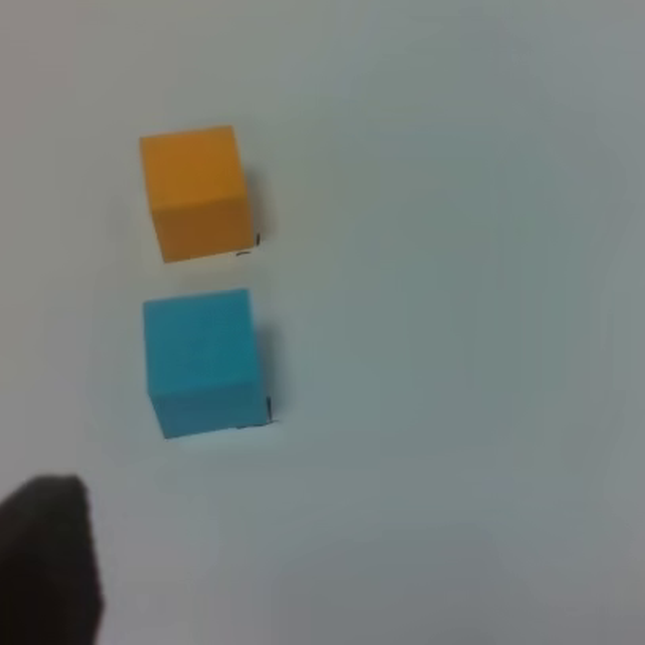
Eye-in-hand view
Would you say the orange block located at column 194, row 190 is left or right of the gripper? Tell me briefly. Left, that's it.
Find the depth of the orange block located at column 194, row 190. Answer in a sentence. It's about 0.402 m away.
